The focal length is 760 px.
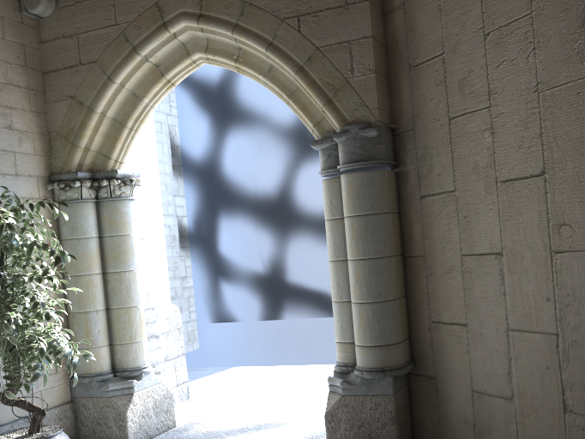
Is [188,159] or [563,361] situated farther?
[188,159]

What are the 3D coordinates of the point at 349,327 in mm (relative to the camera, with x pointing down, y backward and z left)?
(606, -4218, -318)

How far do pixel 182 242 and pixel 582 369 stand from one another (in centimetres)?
410

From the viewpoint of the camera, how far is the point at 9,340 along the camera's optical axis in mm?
3694

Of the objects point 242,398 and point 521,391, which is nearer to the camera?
point 521,391

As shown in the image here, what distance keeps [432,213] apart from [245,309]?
23.9ft

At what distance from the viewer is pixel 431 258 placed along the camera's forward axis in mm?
4030

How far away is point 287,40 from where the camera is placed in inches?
166

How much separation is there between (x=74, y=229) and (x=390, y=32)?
7.30 ft

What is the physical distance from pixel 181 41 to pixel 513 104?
2.09 metres

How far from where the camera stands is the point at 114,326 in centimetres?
478

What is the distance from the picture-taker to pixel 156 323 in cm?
568

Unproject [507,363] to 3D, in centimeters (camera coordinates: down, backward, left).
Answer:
(67, -352, -100)

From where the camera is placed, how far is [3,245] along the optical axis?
3568mm

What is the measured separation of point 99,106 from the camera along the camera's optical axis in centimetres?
467

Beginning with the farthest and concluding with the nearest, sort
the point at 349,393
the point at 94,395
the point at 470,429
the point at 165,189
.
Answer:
the point at 165,189 → the point at 94,395 → the point at 349,393 → the point at 470,429

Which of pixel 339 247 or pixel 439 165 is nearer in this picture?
pixel 439 165

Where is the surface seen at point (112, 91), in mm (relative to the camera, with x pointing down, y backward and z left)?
(-777, -4666, 1094)

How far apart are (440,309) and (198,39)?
2.12m

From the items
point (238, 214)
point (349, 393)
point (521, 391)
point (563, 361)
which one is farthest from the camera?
point (238, 214)

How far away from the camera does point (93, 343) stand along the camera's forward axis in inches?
184

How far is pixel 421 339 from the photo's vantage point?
164 inches

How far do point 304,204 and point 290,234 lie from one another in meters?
0.27
